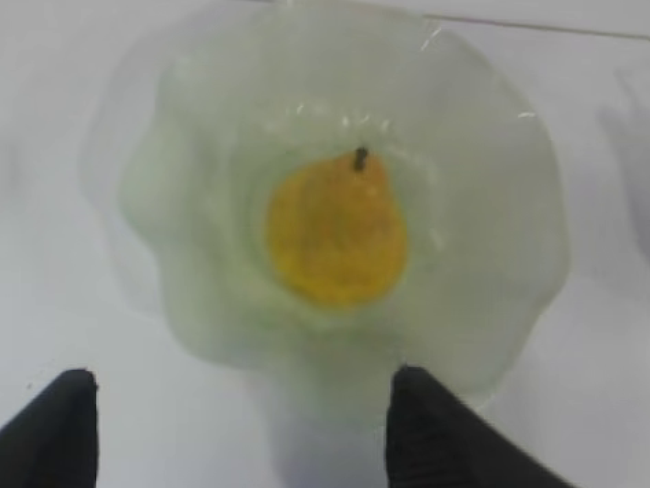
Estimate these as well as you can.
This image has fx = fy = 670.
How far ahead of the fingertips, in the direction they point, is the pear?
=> approximately 176 millimetres
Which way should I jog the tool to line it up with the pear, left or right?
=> right
